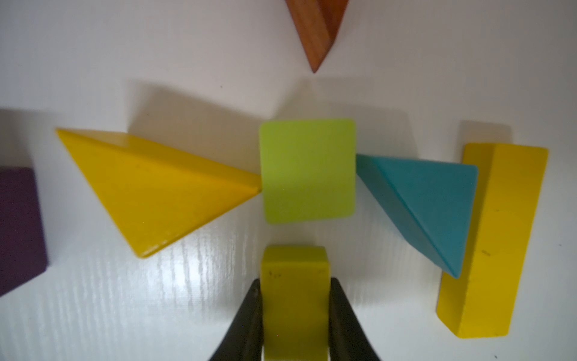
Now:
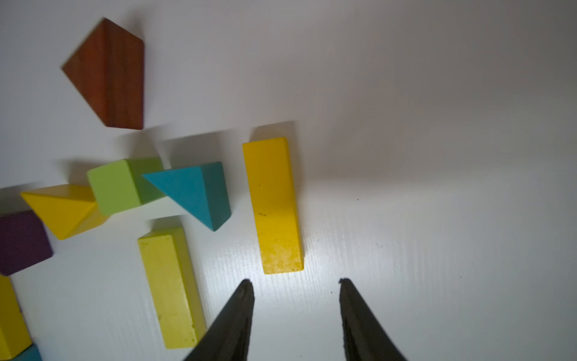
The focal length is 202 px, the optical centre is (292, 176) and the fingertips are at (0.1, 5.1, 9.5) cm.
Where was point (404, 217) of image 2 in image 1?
out of view
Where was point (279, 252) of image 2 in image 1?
[487, 309]
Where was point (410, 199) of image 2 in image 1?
out of view
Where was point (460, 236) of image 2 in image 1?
out of view
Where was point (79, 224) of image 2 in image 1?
[196, 226]
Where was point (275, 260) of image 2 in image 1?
[478, 320]
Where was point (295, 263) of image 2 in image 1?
[501, 326]
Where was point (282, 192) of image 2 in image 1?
[521, 226]
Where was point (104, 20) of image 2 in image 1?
out of view
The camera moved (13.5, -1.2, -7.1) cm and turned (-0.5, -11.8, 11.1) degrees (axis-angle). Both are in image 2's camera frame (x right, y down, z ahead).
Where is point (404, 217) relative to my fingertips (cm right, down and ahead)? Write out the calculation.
In image 1: out of view, so can't triangulate
Depth by eye ≈ 15.7 cm
Right of the camera ≈ 8.6 cm
Down from the camera ≈ 3.0 cm
From the fingertips = (right, down, depth) − fingertips = (8.6, 3.0, 15.7) − (0.1, 5.1, 9.5) = (8.5, -2.1, 6.2) cm
Between the fingers? no
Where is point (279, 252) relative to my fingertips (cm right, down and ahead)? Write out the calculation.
In image 1: (487, 309)
Lens distortion: small
Corrected for the turn = (487, 309) rotated by (0.5, 11.8, -11.1) degrees = (620, 289)
Parallax in x = 620 − 279 = 341 px
Pixels from centre = 620 − 292 = 328 px
Depth = (focal length × move right − pixels from centre × move ahead) ÷ parallax = (202 × 13.5 − 328 × (-7.1)) ÷ 341 = (2727 − (-2328.8)) ÷ 341 = 5055.8 ÷ 341 = 14.8 cm
Right of the camera ≈ -1.0 cm
Down from the camera ≈ 5.1 cm
From the fingertips = (right, down, depth) − fingertips = (-1.0, 5.1, 14.8) − (0.1, 5.1, 9.5) = (-1.1, 0.0, 5.3) cm
Between the fingers? no
